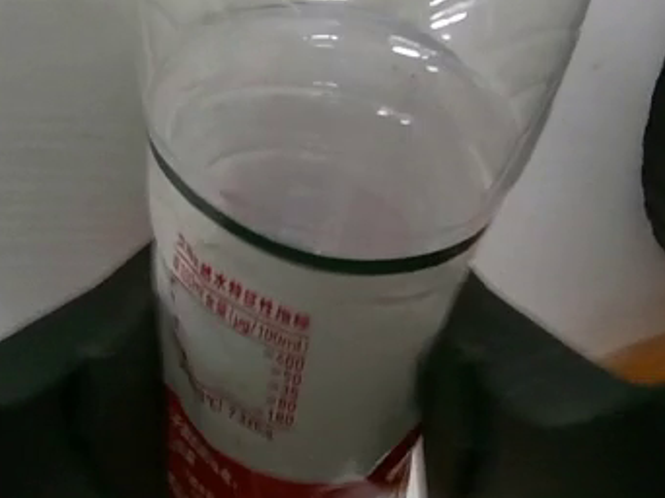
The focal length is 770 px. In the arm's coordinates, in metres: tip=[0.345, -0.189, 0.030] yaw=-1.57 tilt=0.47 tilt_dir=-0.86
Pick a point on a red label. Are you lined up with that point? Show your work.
Red label: at (325, 267)
Going straight down, the gripper lands at: (276, 195)
Offset right in the image: about -0.014 m (as if seen from straight overhead; perspective puts the point's pixel right of the landing spot)
Offset up in the image: about 0.040 m (as if seen from straight overhead; perspective puts the point's pixel below the landing spot)
Image right, in the arm's axes = (cos(yaw), sin(yaw)) = (cos(-1.57), sin(-1.57)) = (0.001, -1.000)
Image up, in the arm's axes = (-sin(yaw), cos(yaw)) = (1.000, 0.001)
Move = offset right * image right + offset up * image up = -0.014 * (0.001, -1.000) + 0.040 * (1.000, 0.001) = (0.040, 0.014) m
Target = tip + move = (0.345, -0.189) + (0.040, 0.014) = (0.385, -0.175) m
Length of the move = sqrt(0.040^2 + 0.014^2) = 0.042 m
Lined up (within 0.02 m)? 0.042 >= 0.02, so no
